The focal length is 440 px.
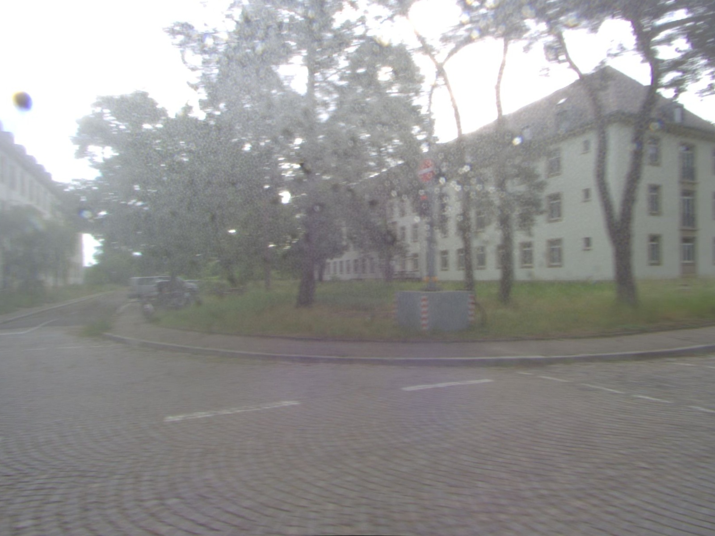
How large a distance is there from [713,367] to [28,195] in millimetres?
50452

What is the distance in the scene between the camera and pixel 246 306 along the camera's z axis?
16210 mm

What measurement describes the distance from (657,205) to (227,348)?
34700mm

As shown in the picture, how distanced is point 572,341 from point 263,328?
24.6ft

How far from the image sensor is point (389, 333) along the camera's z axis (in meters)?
10.2

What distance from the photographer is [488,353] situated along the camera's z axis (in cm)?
864

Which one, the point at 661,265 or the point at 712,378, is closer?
the point at 712,378

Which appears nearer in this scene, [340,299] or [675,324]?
[675,324]

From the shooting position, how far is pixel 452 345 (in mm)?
9429

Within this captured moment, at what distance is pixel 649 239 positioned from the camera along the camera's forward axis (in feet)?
105

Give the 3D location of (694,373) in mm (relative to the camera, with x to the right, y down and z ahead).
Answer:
(5317, 1599, 6936)

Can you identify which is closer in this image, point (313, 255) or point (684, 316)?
point (684, 316)

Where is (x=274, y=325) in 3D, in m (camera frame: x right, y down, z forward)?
(-2.23, 1.50, 11.71)

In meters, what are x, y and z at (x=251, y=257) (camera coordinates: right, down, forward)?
(-12.43, -1.21, 51.28)

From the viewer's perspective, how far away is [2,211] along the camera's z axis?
3135cm

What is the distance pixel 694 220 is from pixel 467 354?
118 feet

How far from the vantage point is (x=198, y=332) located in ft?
39.1

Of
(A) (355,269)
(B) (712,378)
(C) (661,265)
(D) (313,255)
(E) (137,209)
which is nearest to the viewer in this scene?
(B) (712,378)

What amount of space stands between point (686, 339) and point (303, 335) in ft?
28.6

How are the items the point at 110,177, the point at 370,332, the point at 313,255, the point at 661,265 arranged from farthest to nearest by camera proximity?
the point at 661,265 > the point at 110,177 > the point at 313,255 > the point at 370,332

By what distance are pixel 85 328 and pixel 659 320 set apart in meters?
17.3

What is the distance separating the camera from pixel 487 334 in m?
10.3

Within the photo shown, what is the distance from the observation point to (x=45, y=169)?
50.6m
